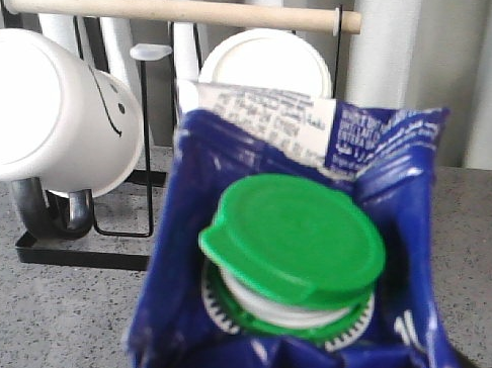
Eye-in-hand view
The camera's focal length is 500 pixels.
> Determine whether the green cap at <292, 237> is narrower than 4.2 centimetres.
Yes
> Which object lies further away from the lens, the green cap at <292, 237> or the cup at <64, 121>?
The cup
